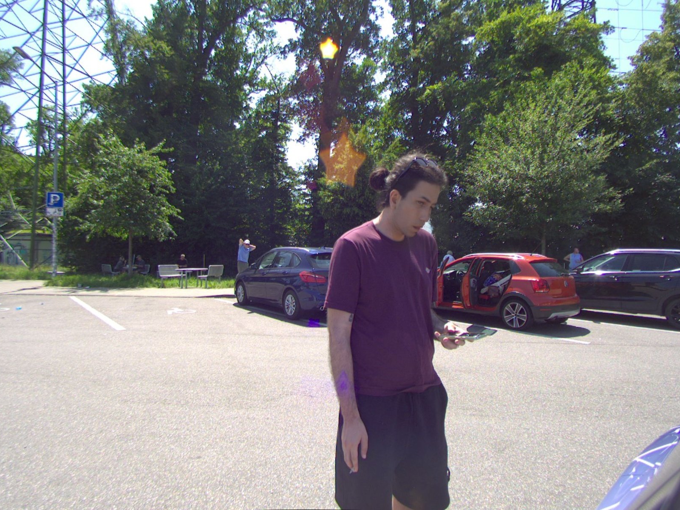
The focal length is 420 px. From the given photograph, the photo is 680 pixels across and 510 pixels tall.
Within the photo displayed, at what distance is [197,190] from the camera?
2601cm

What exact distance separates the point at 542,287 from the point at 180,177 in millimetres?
23355

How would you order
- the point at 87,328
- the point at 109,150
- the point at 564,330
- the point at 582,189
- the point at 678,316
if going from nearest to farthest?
the point at 87,328, the point at 564,330, the point at 678,316, the point at 582,189, the point at 109,150

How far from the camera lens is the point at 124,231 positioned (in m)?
16.9

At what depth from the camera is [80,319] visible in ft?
28.3

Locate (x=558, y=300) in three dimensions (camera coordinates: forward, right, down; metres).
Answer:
(8.30, 4.09, 0.82)

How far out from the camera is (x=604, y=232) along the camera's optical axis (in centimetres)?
2096

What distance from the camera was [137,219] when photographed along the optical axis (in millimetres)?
17250

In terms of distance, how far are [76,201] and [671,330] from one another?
3234 cm

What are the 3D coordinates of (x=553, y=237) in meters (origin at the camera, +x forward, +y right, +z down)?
(22.45, 10.87, -0.89)

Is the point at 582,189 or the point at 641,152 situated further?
the point at 641,152

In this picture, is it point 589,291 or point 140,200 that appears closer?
point 589,291

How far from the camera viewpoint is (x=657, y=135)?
2166 cm

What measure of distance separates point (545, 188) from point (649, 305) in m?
8.80

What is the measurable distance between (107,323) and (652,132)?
2494 centimetres

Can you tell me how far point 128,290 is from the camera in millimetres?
14528

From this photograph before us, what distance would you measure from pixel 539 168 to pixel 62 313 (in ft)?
52.4

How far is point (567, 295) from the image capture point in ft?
28.1

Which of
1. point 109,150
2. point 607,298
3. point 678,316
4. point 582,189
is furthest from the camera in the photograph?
point 109,150

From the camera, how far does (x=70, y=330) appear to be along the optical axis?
739 centimetres

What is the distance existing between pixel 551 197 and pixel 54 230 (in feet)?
101

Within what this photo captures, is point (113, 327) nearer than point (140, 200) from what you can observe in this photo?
Yes

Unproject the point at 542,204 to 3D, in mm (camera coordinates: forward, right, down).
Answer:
(18111, 8343, -2036)
